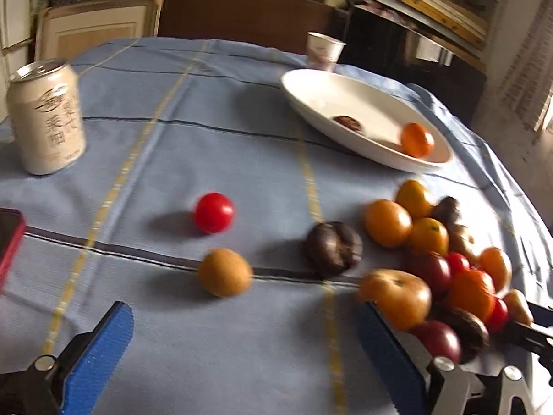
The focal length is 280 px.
Input: Suppose the small tan round fruit at (223, 273) and the paper cup at (322, 50) were shifted, keeping their distances from the camera, so it looked straight through both. Which would be in front, the paper cup at (322, 50) or the small tan round fruit at (223, 273)?
Output: The small tan round fruit
Input: Would an on-camera flash light the small tan round fruit at (223, 273) more strongly than the paper cup at (322, 50)?
Output: Yes
